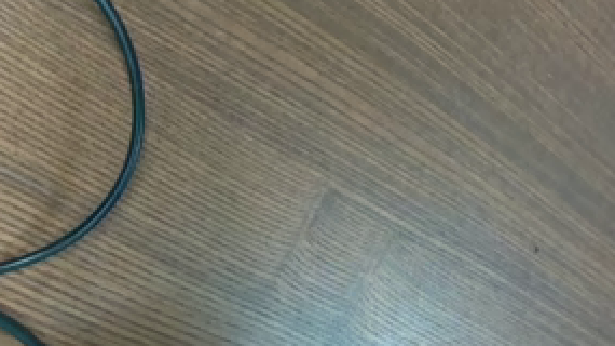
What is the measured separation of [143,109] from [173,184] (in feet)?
0.09

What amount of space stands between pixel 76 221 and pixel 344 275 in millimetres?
105

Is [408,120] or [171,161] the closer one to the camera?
[171,161]

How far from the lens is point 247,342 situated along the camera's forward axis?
24.6 cm

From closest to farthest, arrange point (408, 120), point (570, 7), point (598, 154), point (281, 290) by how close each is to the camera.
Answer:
point (281, 290) → point (408, 120) → point (570, 7) → point (598, 154)

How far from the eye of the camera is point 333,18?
0.810 feet

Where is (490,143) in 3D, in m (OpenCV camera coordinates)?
(0.071, -0.011, 0.296)

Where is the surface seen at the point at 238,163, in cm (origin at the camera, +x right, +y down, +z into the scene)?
(-2.4, -0.3, 23.4)

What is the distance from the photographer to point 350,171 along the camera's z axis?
0.26 meters

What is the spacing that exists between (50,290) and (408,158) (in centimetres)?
14.1

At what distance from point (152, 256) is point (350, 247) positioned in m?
0.08

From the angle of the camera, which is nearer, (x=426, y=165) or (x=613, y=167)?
(x=426, y=165)

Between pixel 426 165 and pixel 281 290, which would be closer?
pixel 281 290

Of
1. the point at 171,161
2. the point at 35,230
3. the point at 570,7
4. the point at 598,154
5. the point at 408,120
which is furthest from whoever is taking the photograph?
the point at 598,154

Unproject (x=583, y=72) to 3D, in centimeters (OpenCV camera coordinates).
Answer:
(11.4, -4.2, 32.0)

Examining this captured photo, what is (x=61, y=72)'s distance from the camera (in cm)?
19.7

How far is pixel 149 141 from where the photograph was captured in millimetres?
216

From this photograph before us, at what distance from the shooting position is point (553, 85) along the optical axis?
31.1 centimetres

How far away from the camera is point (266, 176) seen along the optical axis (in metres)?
0.24

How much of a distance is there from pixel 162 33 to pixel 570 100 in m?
0.19

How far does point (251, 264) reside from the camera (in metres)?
0.24

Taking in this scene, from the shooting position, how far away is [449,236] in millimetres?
292
